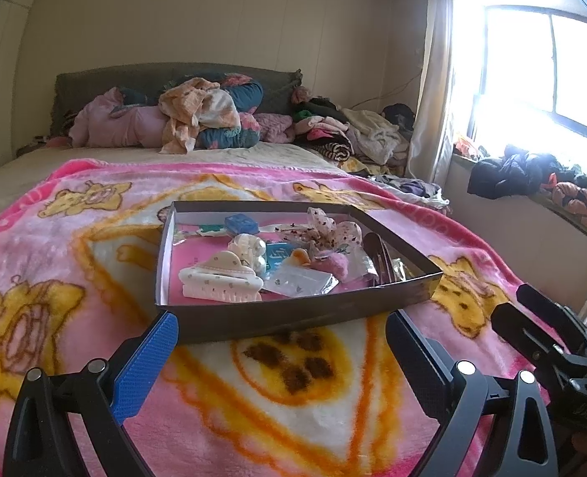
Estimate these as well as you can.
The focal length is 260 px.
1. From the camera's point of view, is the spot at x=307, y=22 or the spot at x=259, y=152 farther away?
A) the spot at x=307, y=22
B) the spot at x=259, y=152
A)
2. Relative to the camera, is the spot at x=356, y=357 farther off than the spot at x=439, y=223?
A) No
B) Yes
A)
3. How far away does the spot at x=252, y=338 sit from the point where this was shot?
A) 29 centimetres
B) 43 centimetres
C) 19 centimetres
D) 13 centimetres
C)
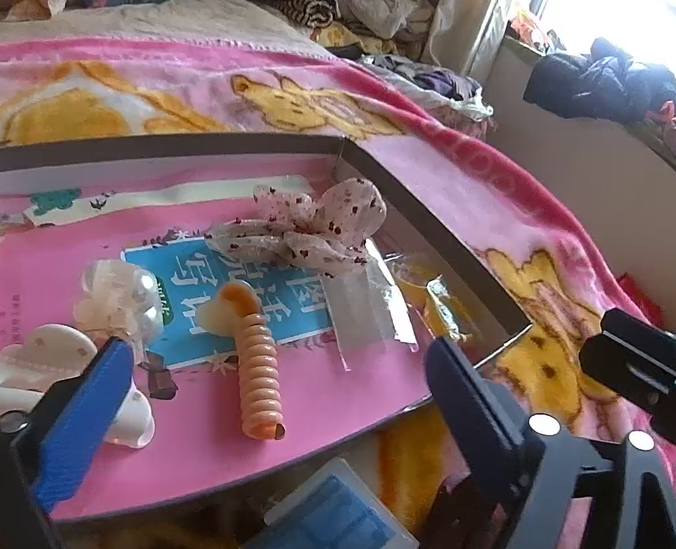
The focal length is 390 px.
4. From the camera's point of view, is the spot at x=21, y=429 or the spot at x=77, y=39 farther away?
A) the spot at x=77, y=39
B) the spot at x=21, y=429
A)
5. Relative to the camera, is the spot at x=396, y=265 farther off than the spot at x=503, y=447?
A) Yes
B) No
A)
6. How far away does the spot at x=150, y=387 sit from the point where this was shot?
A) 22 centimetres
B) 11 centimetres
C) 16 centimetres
C)
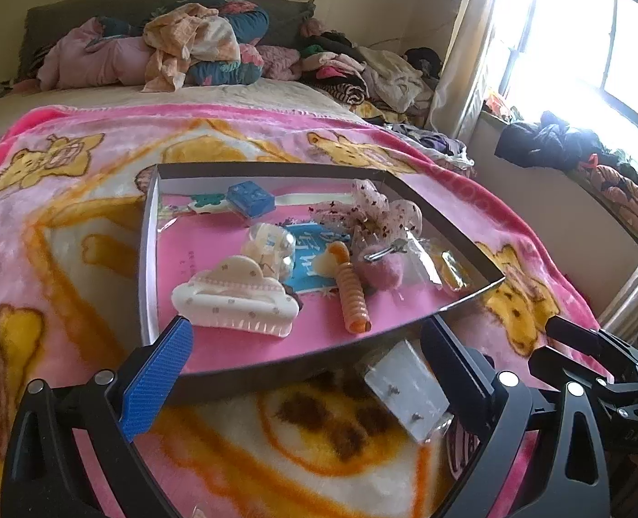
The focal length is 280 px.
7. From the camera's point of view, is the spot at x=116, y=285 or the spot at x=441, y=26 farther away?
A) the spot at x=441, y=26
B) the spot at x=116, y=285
A)
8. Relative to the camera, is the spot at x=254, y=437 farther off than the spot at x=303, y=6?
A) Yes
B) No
B)
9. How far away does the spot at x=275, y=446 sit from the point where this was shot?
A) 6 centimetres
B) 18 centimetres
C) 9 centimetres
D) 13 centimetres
D)
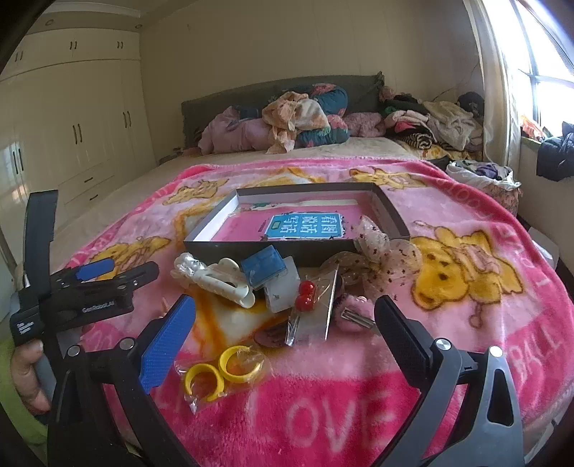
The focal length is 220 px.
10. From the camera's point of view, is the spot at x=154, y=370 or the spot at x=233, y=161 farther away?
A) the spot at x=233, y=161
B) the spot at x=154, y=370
A)
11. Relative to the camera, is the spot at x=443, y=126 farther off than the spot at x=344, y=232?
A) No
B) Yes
B)
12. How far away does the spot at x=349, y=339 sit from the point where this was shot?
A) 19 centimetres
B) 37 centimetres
A)
